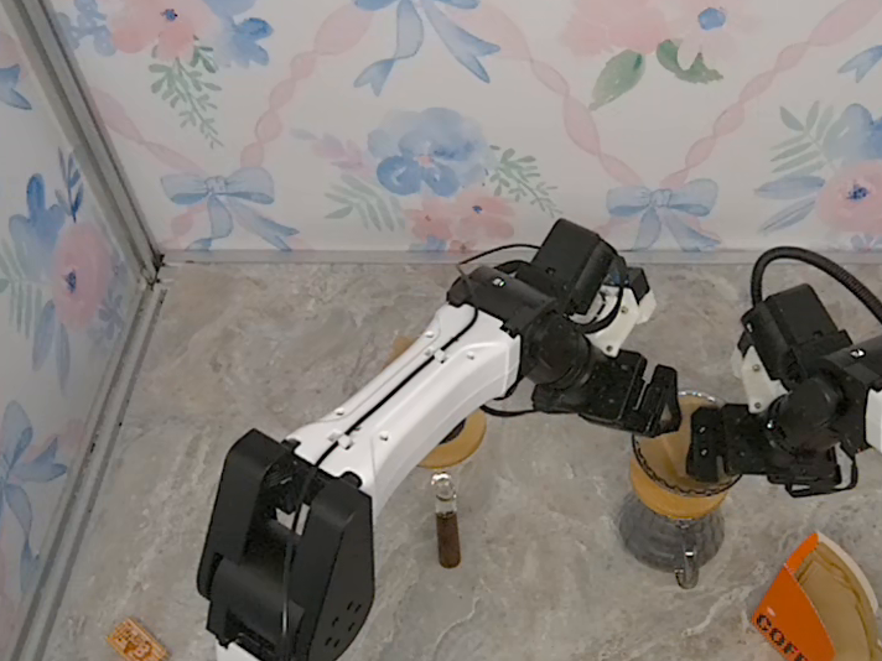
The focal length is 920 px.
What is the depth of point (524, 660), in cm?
89.7
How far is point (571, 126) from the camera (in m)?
1.139
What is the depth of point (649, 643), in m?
0.911
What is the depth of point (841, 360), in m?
0.670
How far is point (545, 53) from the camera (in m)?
1.063
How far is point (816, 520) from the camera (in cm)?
100.2
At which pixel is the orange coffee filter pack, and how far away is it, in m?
(823, 618), 0.865 m
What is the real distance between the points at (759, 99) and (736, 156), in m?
0.081
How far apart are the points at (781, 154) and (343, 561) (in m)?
0.858
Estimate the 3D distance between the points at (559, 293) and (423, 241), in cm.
57.3
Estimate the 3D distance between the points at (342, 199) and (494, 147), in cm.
21.9
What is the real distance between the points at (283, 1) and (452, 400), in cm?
62.0
